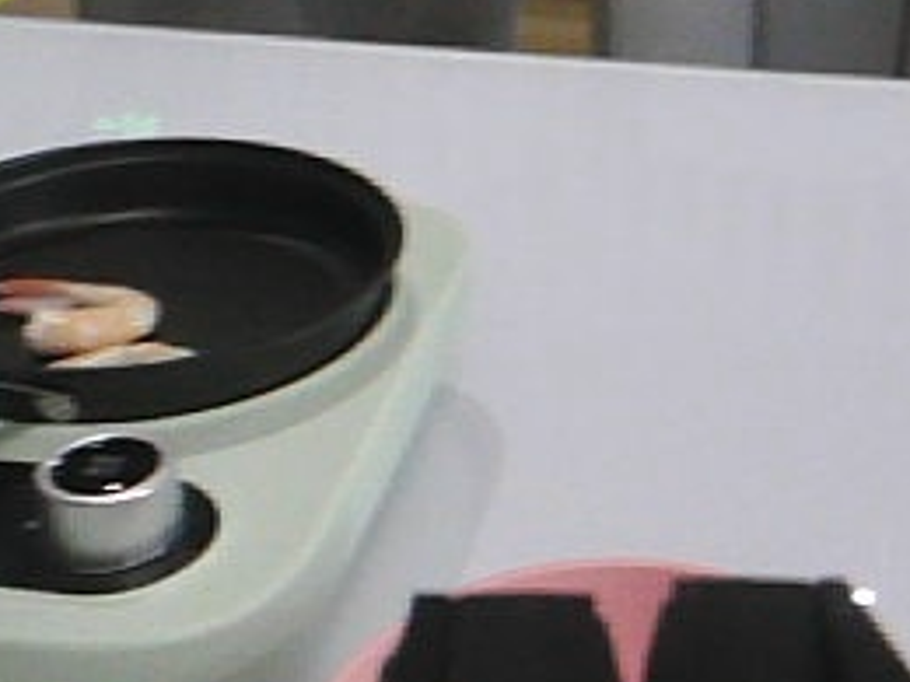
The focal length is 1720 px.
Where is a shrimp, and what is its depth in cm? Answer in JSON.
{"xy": [78, 320], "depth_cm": 50.4}
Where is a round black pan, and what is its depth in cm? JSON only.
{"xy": [264, 250], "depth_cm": 57.6}
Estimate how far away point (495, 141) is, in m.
0.82
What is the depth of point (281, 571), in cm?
40.7
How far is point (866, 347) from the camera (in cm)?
64.1
